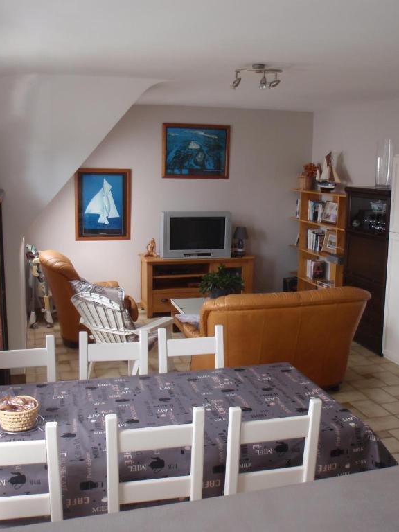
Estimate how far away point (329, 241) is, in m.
6.72
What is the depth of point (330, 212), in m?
6.70
